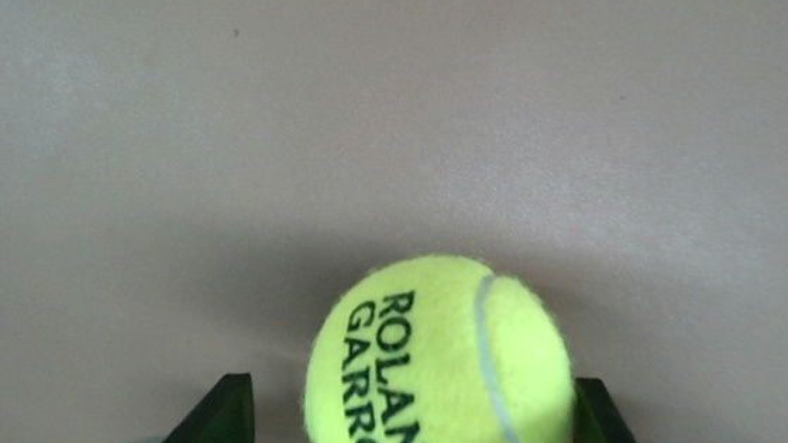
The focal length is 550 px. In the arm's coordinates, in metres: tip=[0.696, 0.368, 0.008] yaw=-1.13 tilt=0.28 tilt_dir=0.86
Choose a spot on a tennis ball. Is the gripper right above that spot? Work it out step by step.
Tennis ball: at (440, 391)
Going straight down, the gripper lands at: (418, 391)
Gap right in the picture ≈ 0.014 m
Gap up in the picture ≈ 0.012 m
Picture right, in the arm's axes = (cos(yaw), sin(yaw)) = (cos(-1.13), sin(-1.13)) = (0.427, -0.904)
Picture up, in the arm's axes = (-sin(yaw), cos(yaw)) = (0.904, 0.427)
Move = gap right × picture right + gap up × picture up = 0.014 × (0.427, -0.904) + 0.012 × (0.904, 0.427) = (0.017, -0.008) m
Target = tip + move = (0.696, 0.368) + (0.017, -0.008) = (0.713, 0.360) m
Length of the move = √(0.017² + (-0.008)²) = 0.019 m
Lined up (within 0.02 m)? 0.019 < 0.02, so yes
